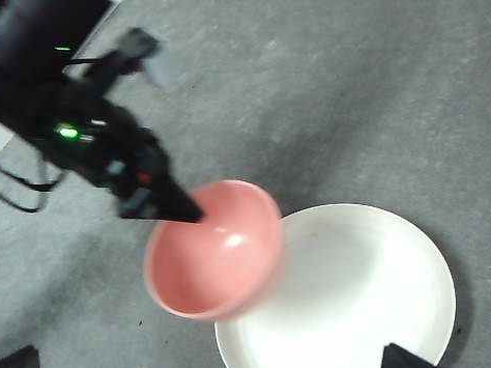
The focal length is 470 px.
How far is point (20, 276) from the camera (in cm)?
61.7
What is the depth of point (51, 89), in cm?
32.3
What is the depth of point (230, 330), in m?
0.43
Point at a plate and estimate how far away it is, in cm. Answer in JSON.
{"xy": [337, 310], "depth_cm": 40.8}
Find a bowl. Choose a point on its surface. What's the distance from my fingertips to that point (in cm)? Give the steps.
Where the fingertips would meet: pixel (213, 359), depth ≈ 12.3 cm
Bowl: pixel (212, 265), depth ≈ 43.4 cm
Ahead = object depth − fingertip depth = 43.4 − 12.3 = 31.1 cm
Right of the fingertips ≈ 0.1 cm
Down from the fingertips ≈ -1.2 cm
Total distance = √(ahead² + right² + down²) = √(31.1² + 0.1² + (-1.2)²) = 31.1 cm
